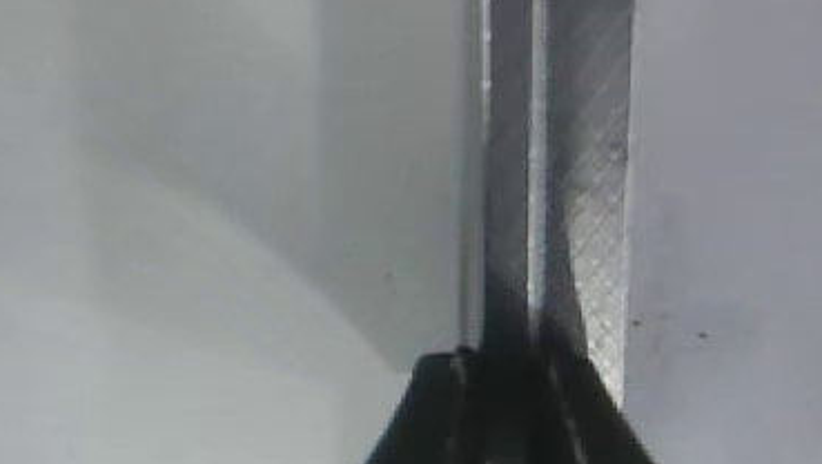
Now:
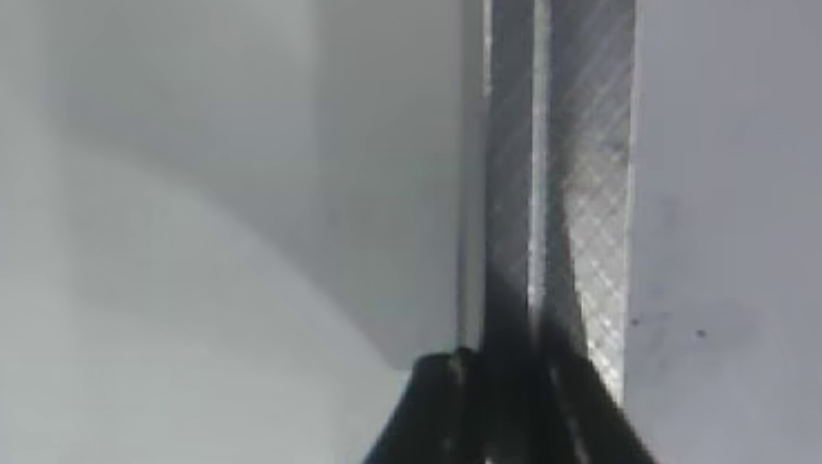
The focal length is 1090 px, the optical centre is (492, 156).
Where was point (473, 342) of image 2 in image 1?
on the gripper
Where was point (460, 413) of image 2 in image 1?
on the gripper
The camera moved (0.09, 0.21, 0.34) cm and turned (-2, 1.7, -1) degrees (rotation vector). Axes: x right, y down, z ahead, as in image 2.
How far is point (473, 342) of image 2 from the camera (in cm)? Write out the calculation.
Same point in image 1: it moves with the camera, so can't triangulate
Estimated depth ≈ 11.9 cm
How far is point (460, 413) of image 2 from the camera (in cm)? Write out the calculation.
Same point in image 1: it moves with the camera, so can't triangulate
Estimated depth ≈ 10.1 cm
